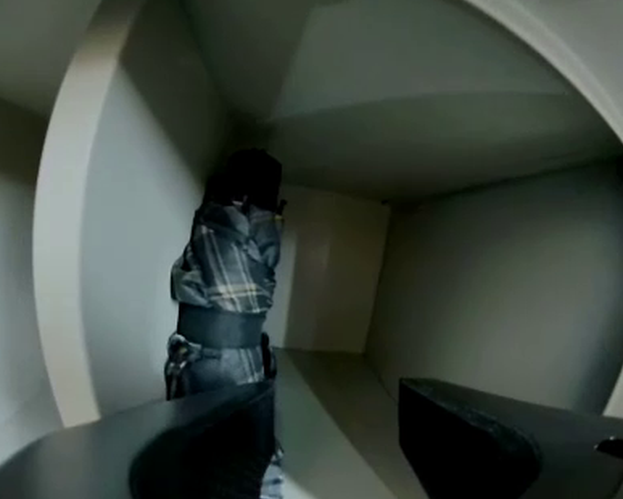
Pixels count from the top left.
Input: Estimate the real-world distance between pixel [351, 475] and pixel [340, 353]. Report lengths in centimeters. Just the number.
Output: 25.6
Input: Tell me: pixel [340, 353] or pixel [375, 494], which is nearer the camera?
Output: pixel [375, 494]
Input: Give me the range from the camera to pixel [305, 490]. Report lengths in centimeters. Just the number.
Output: 14.7
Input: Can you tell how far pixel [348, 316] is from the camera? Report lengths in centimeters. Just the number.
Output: 42.5
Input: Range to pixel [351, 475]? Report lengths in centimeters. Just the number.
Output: 16.5
